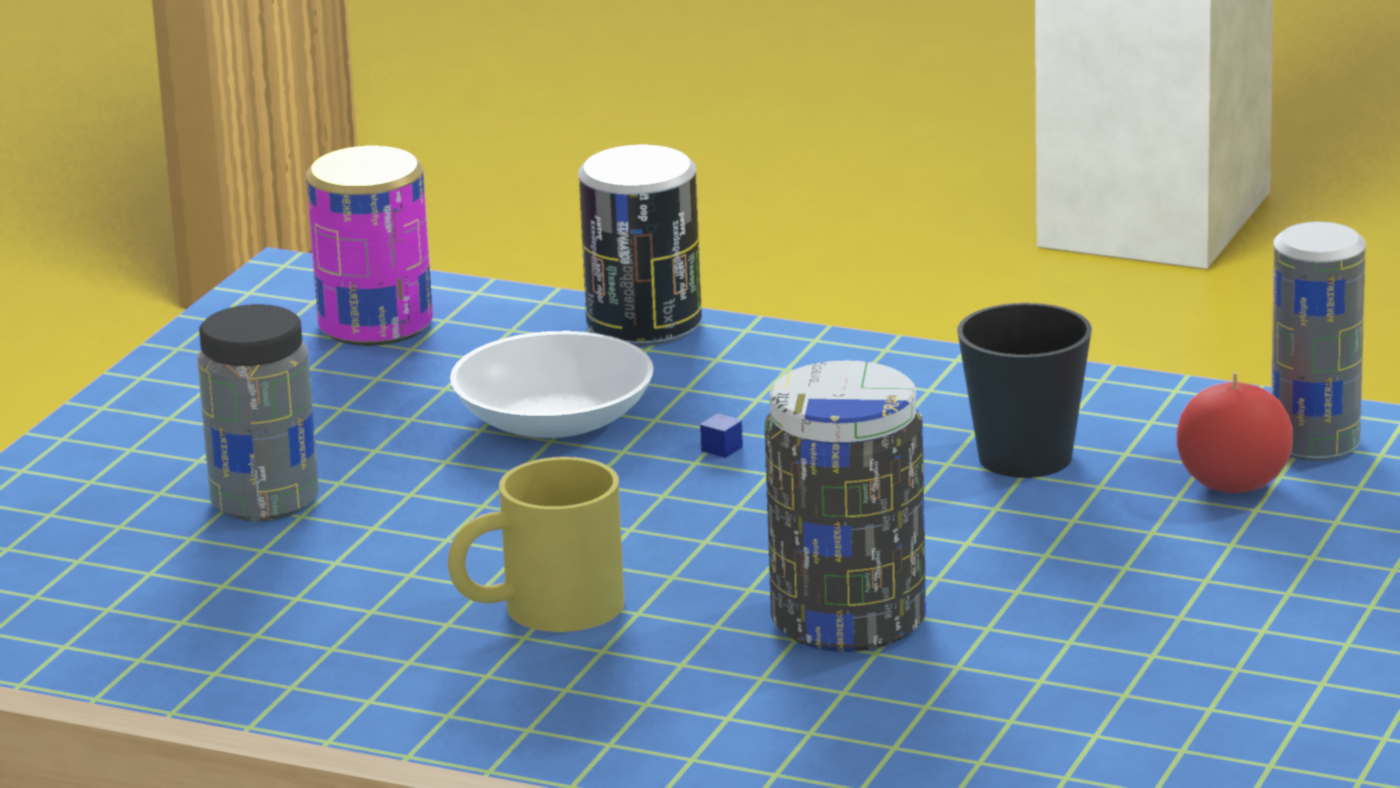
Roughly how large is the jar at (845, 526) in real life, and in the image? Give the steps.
Physical size: about 15.8 cm
Endpoints: (842, 361), (848, 651)
Size in the image = sqrt((848 - 842)^2 + (651 - 361)^2) = 290 px
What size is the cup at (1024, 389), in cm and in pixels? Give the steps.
Physical size: about 10.7 cm
Endpoints: (1024, 303), (1024, 477)
Size in the image = 477 - 303 = 174 px
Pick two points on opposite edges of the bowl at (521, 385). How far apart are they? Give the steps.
Physical size: about 11.9 cm
Endpoints: (452, 385), (648, 385)
Size in the image = 648 - 452 = 196 px
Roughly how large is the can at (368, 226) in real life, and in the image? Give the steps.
Physical size: about 12.7 cm
Endpoints: (363, 147), (376, 345)
Size in the image = sqrt((376 - 363)^2 + (345 - 147)^2) = 198 px
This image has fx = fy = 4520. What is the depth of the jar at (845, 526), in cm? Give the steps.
Depth = focal length * physical size / size in the image = 4520 * 15.8 / 290 = 246.3 cm
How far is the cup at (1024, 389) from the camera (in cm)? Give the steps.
Depth = focal length * physical size / size in the image = 4520 * 10.7 / 174 = 278.0 cm
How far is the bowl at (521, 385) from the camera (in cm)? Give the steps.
Depth = focal length * physical size / size in the image = 4520 * 11.9 / 196 = 274.4 cm
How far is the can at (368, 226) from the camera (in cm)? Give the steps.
Depth = focal length * physical size / size in the image = 4520 * 12.7 / 198 = 289.9 cm
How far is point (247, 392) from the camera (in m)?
2.607
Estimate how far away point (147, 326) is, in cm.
521.4
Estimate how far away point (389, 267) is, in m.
2.851
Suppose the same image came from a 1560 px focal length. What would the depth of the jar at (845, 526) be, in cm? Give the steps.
Depth = focal length * physical size / size in the image = 1560 * 15.8 / 290 = 85.0 cm
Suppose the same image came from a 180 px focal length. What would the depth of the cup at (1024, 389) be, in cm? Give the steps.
Depth = focal length * physical size / size in the image = 180 * 10.7 / 174 = 11.1 cm
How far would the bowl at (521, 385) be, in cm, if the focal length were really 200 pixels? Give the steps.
Depth = focal length * physical size / size in the image = 200 * 11.9 / 196 = 12.1 cm
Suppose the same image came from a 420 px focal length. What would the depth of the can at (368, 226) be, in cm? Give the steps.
Depth = focal length * physical size / size in the image = 420 * 12.7 / 198 = 26.9 cm
